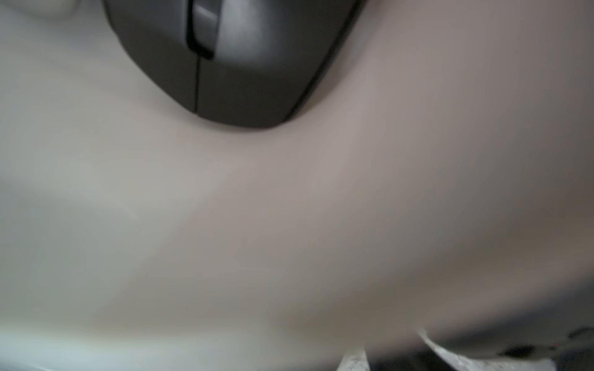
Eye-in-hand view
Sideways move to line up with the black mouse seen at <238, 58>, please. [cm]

left by 1.4

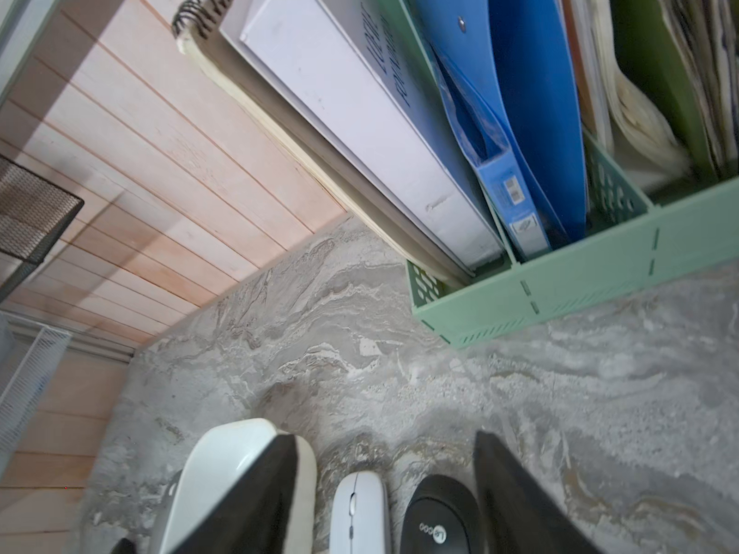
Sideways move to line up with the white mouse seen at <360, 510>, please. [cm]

left by 2.4

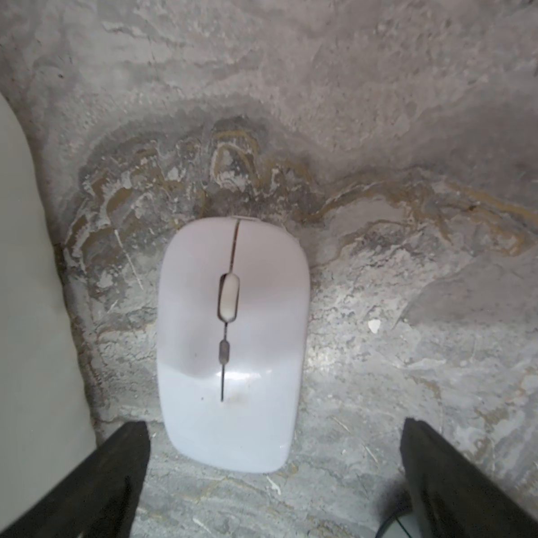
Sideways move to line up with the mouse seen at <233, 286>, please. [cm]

left by 1.6

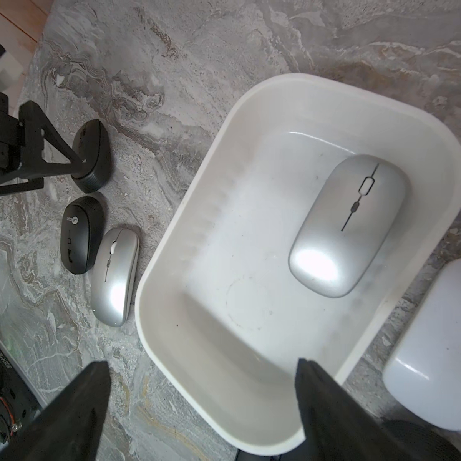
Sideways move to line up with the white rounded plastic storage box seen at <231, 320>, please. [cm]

right by 2.5

